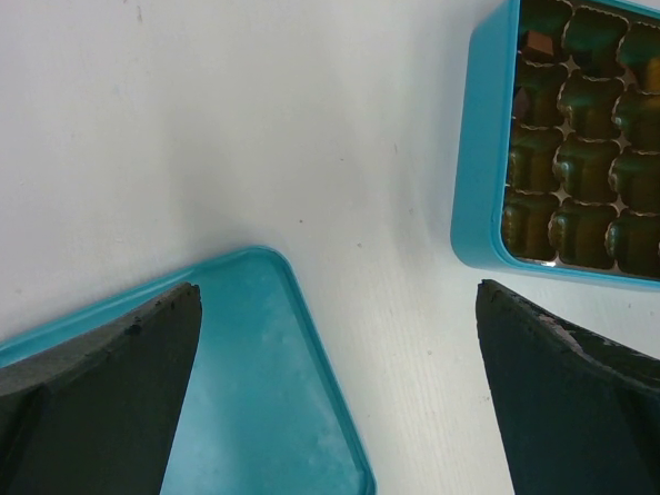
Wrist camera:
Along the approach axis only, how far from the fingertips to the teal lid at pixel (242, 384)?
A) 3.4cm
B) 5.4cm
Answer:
A)
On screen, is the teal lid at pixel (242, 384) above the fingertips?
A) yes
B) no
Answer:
B)
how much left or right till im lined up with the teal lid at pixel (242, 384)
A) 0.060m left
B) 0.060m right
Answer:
A)
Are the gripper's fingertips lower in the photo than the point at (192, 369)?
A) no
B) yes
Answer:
A)
